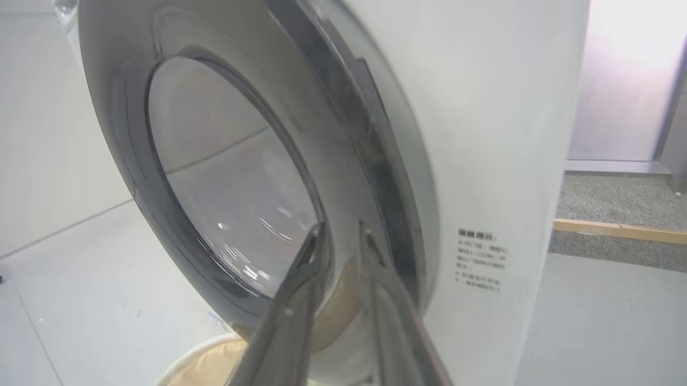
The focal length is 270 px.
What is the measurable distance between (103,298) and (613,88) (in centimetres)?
178.1

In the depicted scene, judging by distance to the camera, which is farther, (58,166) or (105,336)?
(58,166)

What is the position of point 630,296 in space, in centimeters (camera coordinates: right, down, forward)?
(64.5, 23.7, 55.4)

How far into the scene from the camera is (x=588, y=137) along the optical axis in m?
0.800

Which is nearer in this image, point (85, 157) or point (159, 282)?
point (159, 282)

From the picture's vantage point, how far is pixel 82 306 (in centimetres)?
89.6

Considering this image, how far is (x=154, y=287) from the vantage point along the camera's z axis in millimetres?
929

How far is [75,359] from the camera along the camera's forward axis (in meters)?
0.691

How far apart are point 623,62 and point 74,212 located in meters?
2.473

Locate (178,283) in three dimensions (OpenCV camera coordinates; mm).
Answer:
(-577, 329, 924)

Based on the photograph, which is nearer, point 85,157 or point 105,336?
point 105,336

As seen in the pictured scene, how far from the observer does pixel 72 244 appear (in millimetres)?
1344

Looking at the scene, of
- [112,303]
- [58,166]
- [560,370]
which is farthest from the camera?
[58,166]

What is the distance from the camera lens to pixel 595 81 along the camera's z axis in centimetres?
72.8

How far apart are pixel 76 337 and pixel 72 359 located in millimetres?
102

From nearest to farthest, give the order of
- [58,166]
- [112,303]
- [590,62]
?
[590,62], [112,303], [58,166]

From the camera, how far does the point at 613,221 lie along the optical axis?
623 millimetres

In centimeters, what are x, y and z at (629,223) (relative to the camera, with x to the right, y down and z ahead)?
(69.2, 8.0, 60.4)

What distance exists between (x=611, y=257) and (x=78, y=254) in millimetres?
2058

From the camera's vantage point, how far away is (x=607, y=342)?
487mm

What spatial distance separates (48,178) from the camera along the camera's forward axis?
1.299 metres

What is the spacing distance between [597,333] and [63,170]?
221.6cm

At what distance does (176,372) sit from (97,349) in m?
0.547
